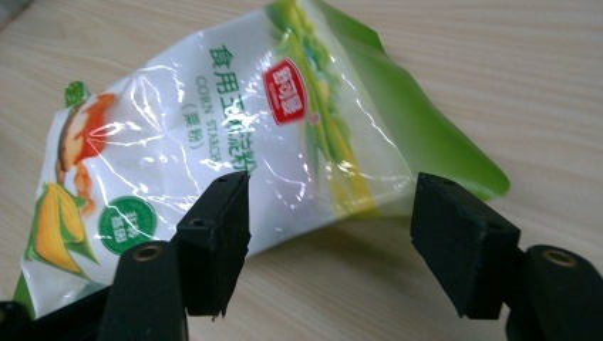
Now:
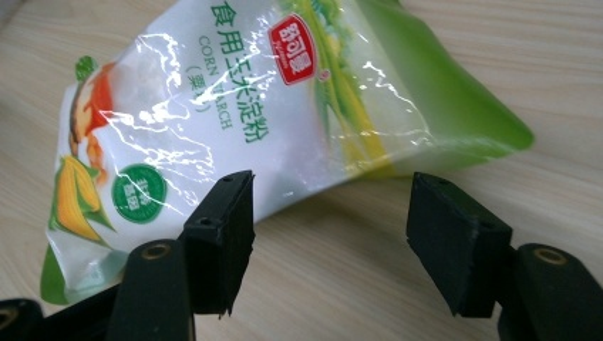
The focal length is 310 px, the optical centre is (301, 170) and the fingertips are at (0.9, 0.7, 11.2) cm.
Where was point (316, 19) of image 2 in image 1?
[307, 64]
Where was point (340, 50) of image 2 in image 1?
[329, 95]
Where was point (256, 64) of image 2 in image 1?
[249, 104]
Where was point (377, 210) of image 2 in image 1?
[363, 249]
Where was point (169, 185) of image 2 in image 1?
[160, 219]
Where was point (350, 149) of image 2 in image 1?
[337, 191]
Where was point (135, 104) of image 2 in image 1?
[129, 137]
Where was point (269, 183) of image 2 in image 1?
[259, 220]
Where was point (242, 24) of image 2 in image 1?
[238, 67]
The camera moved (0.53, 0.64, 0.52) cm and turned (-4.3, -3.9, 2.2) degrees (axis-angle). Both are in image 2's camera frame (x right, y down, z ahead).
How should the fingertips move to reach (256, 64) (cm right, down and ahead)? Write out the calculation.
Match in image 1: (249, 104)
Lens distortion: small
Corrected for the turn = (249, 104) rotated by (4.3, 3.9, -2.2) degrees = (267, 82)
Parallax in y = 82 - 64 = 18 px
Pixels from centre = 82 - 170 = -88 px
Depth = (focal length * move down - pixels from centre * move ahead) / parallax = (310 * 0.64 - (-88) * 0.52) / 18 = (198.4 - (-45.76)) / 18 = 244.16 / 18 = 13.6 cm
Right of the camera = (x - centre x) * depth / focal length = (256 - 301) * 13.6 / 310 = -2.0 cm
Down from the camera = (y - centre y) * depth / focal length = (64 - 170) * 13.6 / 310 = -4.7 cm
Offset = (right, down, depth) - fingertips = (-2.0, -4.7, 13.6) - (0.9, 0.7, 11.2) = (-2.9, -5.4, 2.4) cm
Between the fingers? no
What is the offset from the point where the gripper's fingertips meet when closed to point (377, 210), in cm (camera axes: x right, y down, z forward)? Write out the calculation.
Match in image 1: (363, 249)
Lens distortion: small
Corrected for the turn = (363, 249) rotated by (4.3, 3.9, -2.2) degrees = (387, 223)
Parallax in y = 223 - 210 = 13 px
Pixels from centre = 223 - 170 = 53 px
Depth = (focal length * move down - pixels from centre * move ahead) / parallax = (310 * 0.64 - 53 * 0.52) / 13 = (198.4 - 27.56) / 13 = 170.84 / 13 = 13.1 cm
Right of the camera = (x - centre x) * depth / focal length = (377 - 301) * 13.1 / 310 = 3.2 cm
Down from the camera = (y - centre y) * depth / focal length = (210 - 170) * 13.1 / 310 = 1.7 cm
Offset = (right, down, depth) - fingertips = (3.2, 1.7, 13.1) - (0.9, 0.7, 11.2) = (2.3, 1.0, 1.9) cm
Between the fingers? maybe
